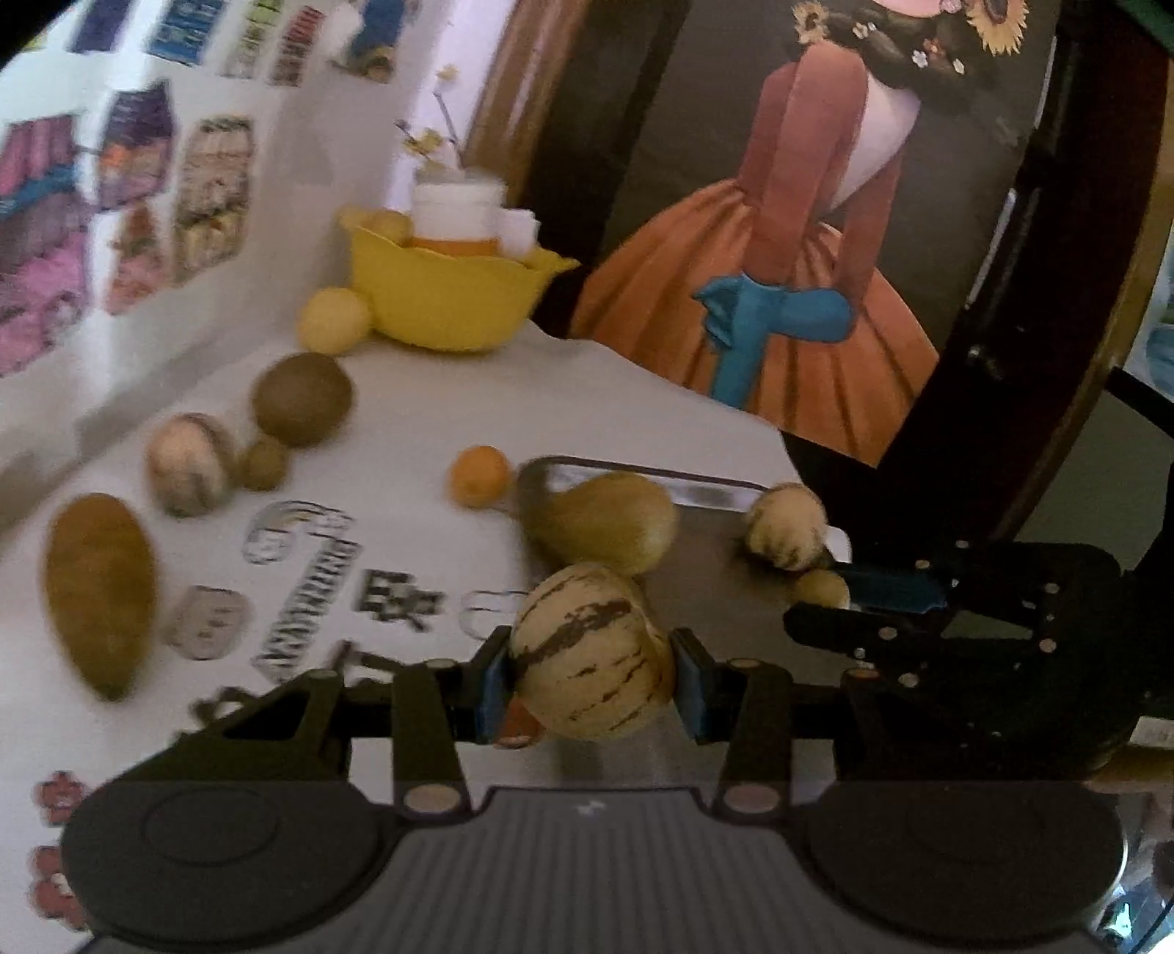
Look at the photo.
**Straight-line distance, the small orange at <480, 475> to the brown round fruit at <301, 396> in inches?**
Approximately 4.5 inches.

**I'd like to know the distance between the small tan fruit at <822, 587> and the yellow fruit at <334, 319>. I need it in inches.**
Approximately 15.0 inches.

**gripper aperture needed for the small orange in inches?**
Approximately 1.4 inches.

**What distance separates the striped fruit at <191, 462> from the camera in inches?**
Approximately 7.9 inches.

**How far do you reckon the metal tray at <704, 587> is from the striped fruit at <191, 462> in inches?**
Approximately 10.9 inches.

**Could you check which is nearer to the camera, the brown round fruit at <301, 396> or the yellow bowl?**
The brown round fruit.

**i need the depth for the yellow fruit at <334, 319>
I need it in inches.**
Approximately 14.7 inches.

